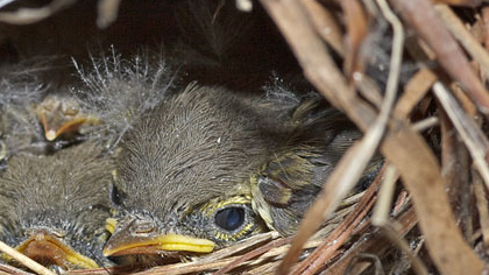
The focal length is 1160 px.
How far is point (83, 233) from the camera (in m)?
0.16
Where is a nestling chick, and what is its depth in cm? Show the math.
Position in the image: (218, 169)
Opposite edges: (113, 209), (344, 125)
Apparent size = √((344 - 113)² + (209 - 125)²) = 246 px
Physical size ≈ 3.2 cm
Distance from the camera = focal length · physical size / apparent size = 1160 · 3.2 / 246 = 15.1 cm
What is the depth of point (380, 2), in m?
0.10
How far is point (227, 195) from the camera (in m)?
0.15
